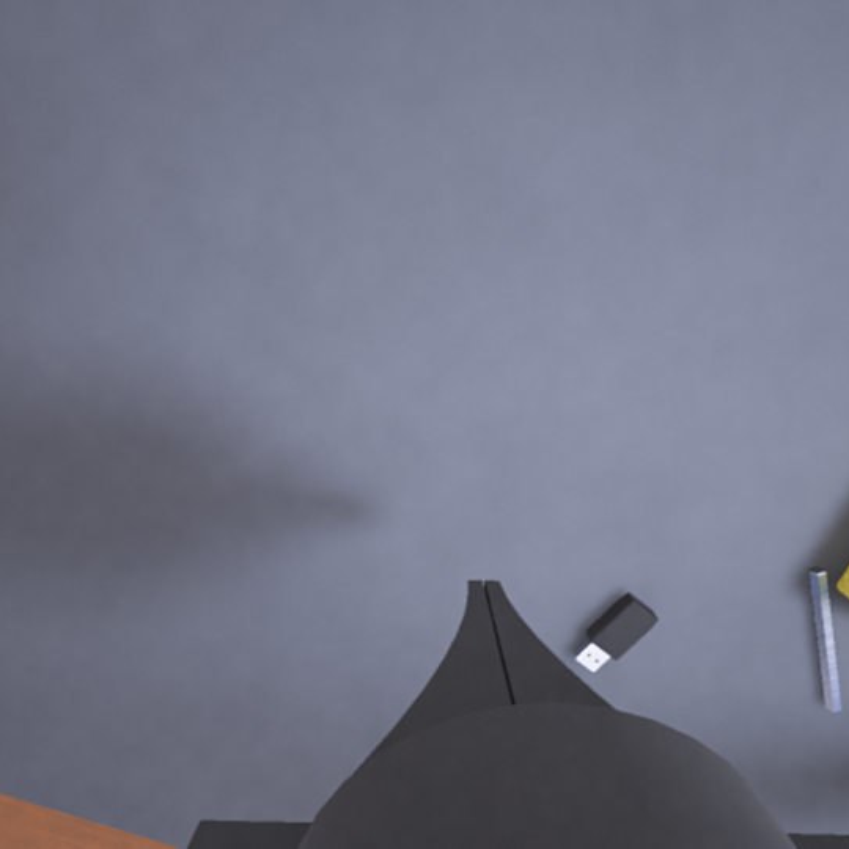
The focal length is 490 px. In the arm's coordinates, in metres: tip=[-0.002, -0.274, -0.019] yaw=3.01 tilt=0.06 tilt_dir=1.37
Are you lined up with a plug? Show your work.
Plug: pixel (615, 631)
Where the gripper would land: (471, 513)
Offset right in the image ≈ 0.069 m
Offset up in the image ≈ -0.053 m
Image right, in the arm's axes = (cos(yaw), sin(yaw)) = (cos(3.01), sin(3.01)) = (-0.991, 0.131)
Image up, in the arm's axes = (-sin(yaw), cos(yaw)) = (-0.131, -0.991)
Move = offset right × image right + offset up × image up = 0.069 × (-0.991, 0.131) + (-0.053) × (-0.131, -0.991) = (-0.061, 0.062) m
Target = tip + move = (-0.002, -0.274) + (-0.061, 0.062) = (-0.063, -0.212) m
Length of the move = √((-0.061)² + 0.062²) = 0.087 m
Lined up (within 0.02 m)? 0.087 ≥ 0.02, so no
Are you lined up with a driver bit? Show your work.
Driver bit: pixel (824, 637)
Where the gripper would land: (471, 513)
Offset right in the image ≈ 0.168 m
Offset up in the image ≈ -0.056 m
Image right, in the arm's axes = (cos(yaw), sin(yaw)) = (cos(3.01), sin(3.01)) = (-0.991, 0.131)
Image up, in the arm's axes = (-sin(yaw), cos(yaw)) = (-0.131, -0.991)
Move = offset right × image right + offset up × image up = 0.168 × (-0.991, 0.131) + (-0.056) × (-0.131, -0.991) = (-0.159, 0.078) m
Target = tip + move = (-0.002, -0.274) + (-0.159, 0.078) = (-0.161, -0.196) m
Length of the move = √((-0.159)² + 0.078²) = 0.177 m
Lined up (within 0.02 m)? 0.177 ≥ 0.02, so no
